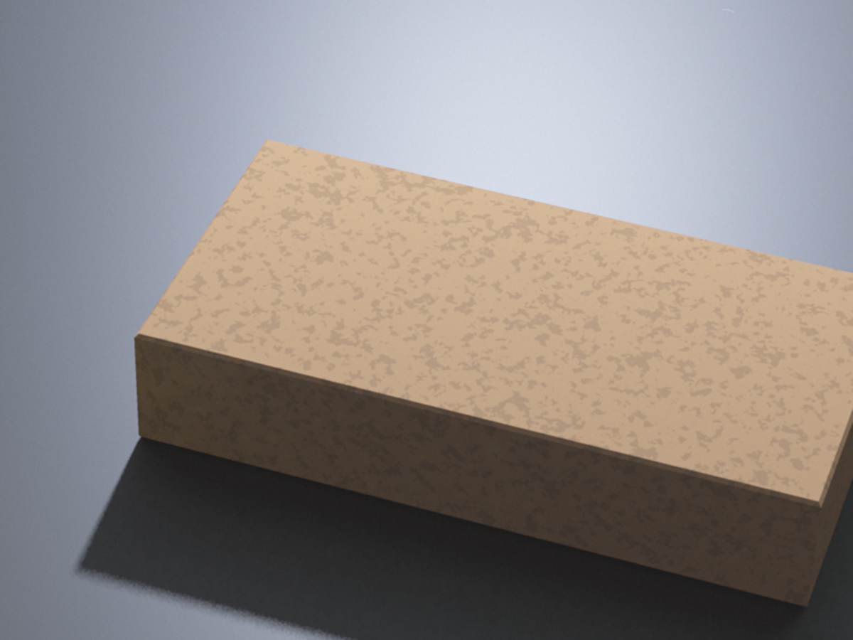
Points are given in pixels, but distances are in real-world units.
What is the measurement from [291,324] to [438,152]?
0.362ft

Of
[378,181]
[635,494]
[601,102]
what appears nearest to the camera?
[635,494]

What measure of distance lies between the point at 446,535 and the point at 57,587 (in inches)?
3.19

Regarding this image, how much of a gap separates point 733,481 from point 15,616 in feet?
0.479

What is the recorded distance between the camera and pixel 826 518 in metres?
0.616

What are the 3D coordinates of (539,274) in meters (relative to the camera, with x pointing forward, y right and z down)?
(0.655, 0.024, -0.010)

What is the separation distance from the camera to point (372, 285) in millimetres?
651

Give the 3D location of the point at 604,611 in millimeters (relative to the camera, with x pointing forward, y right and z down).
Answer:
(617, 36, 59)

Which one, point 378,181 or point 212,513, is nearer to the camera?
point 212,513

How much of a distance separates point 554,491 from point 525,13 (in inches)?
7.79

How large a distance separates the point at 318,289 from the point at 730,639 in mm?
116

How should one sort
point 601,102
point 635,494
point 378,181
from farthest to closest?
1. point 601,102
2. point 378,181
3. point 635,494

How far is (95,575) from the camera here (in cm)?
62.2

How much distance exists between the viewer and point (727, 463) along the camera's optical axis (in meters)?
0.610

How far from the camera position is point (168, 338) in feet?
2.084

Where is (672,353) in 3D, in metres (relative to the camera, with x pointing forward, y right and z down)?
(0.636, 0.051, 0.007)

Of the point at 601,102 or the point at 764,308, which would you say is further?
the point at 601,102

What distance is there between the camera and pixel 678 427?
618 mm

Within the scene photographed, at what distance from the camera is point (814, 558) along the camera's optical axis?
2.005 ft

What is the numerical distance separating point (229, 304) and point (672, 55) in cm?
17.6

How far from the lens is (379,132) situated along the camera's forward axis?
743 millimetres

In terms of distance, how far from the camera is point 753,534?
61.2cm
